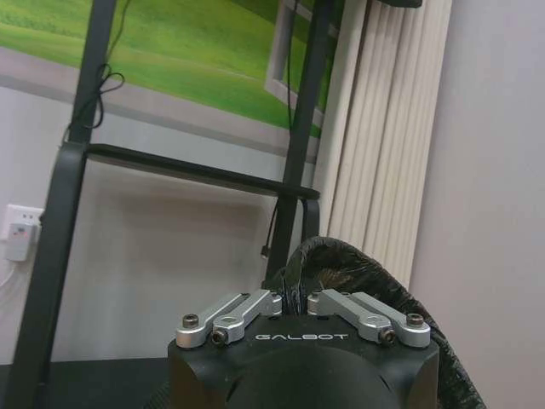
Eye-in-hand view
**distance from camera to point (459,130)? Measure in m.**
1.037 m.

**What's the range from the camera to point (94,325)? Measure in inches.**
33.7 in.

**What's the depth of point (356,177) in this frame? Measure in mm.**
969 mm.

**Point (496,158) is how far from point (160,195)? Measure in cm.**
92.5 cm.

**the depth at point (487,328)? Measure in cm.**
88.0 cm.

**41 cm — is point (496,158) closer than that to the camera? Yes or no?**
No.

